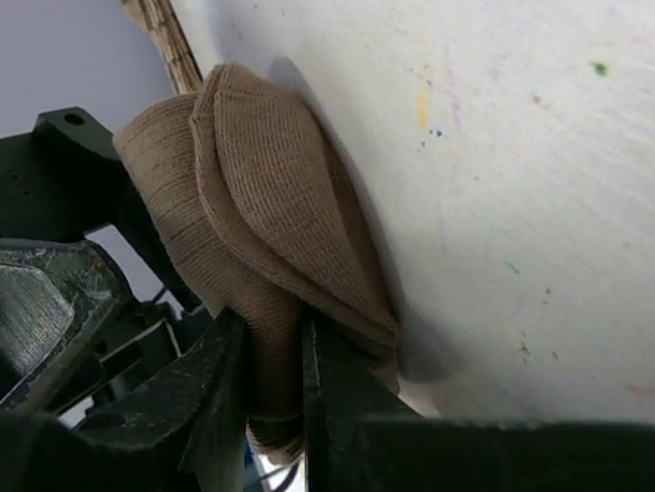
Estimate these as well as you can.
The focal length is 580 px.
pixel (312, 321) depth from viewpoint: 12.3 cm
estimated depth of pixel (69, 128): 21.7 cm
less depth (pixel (118, 476) vs pixel (380, 305)): pixel (118, 476)
more remote of pixel (496, 392) and pixel (187, 420): pixel (496, 392)
pixel (515, 315) distance from lens: 7.7 cm
